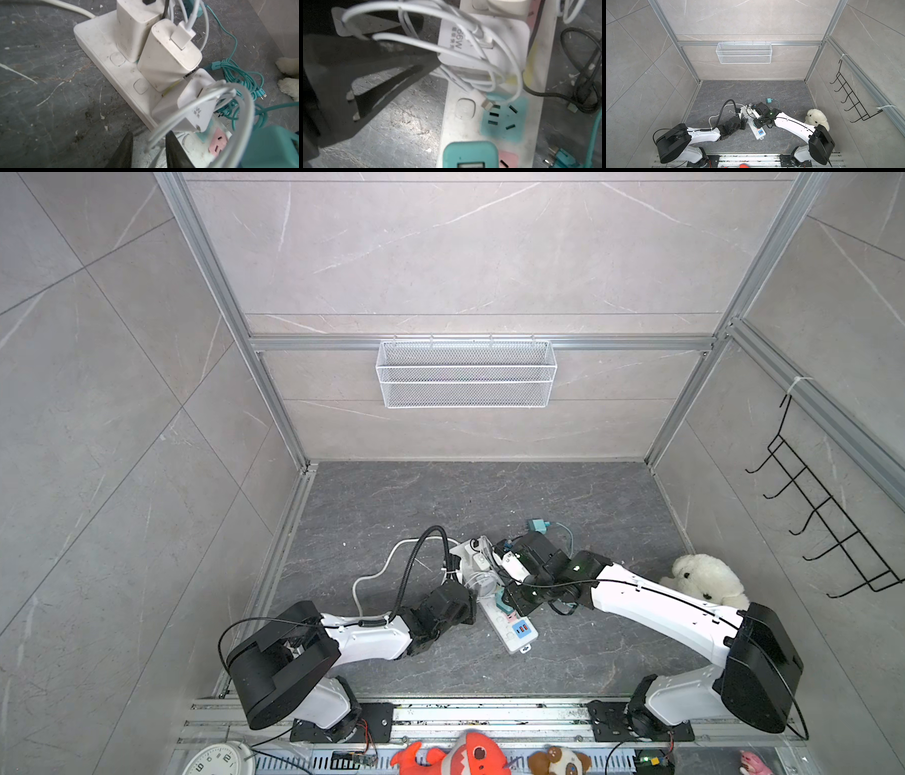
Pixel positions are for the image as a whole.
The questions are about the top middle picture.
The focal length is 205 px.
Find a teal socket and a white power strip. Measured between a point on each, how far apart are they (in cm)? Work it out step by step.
Teal socket: pixel (502, 119), depth ≈ 16.4 cm
White power strip: pixel (539, 104), depth ≈ 16.0 cm
Gap in the image plane ≈ 3.0 cm
Depth gap = 16.4 - 16.0 = 0.4 cm
Distance = √(gap in the image plane² + depth gap²) = √(3.0² + 0.4²) = 3.0 cm
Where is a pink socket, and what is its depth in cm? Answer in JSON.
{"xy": [508, 164], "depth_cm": 16.4}
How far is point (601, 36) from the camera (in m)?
0.178
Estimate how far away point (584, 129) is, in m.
0.182
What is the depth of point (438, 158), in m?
0.203
